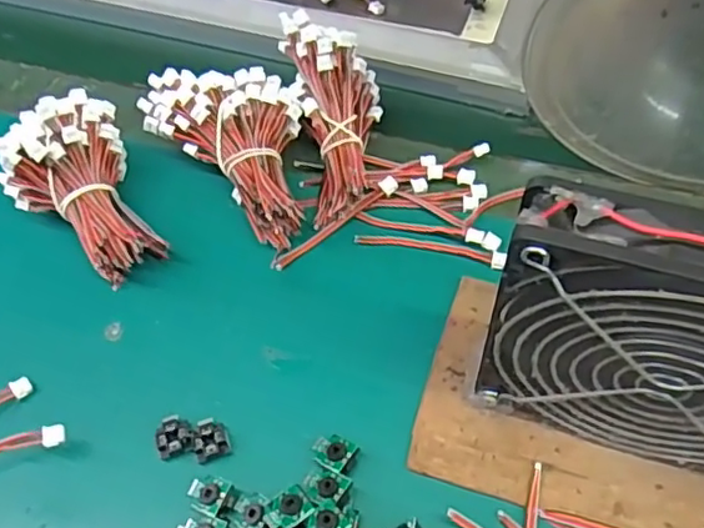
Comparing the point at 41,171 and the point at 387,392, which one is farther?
the point at 41,171

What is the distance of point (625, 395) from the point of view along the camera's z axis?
0.250 m

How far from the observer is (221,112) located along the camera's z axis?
360 mm

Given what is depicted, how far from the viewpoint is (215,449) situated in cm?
29.1

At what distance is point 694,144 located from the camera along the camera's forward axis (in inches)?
13.78

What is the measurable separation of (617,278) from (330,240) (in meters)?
0.178

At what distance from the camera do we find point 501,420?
0.297 metres

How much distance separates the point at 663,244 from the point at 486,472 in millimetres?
129

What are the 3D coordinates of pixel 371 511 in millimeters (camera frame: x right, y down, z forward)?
(8, 97, 276)

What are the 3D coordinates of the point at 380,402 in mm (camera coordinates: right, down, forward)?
(12, 61, 307)

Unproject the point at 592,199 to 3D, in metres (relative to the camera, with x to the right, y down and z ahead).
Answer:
(0.072, -0.019, 0.210)

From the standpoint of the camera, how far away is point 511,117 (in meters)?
0.409

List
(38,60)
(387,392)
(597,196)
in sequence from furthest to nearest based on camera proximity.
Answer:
(38,60)
(387,392)
(597,196)

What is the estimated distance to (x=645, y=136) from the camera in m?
0.353

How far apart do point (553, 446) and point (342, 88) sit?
0.205 meters

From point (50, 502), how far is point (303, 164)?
0.670ft

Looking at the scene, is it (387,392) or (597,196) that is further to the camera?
(387,392)

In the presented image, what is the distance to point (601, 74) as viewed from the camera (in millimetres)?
333

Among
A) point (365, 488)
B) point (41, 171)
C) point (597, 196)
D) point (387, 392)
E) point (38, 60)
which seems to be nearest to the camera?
point (597, 196)

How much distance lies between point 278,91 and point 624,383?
0.741ft

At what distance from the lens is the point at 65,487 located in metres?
0.293

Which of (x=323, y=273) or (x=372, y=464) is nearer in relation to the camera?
(x=372, y=464)

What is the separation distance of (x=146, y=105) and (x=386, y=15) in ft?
0.652
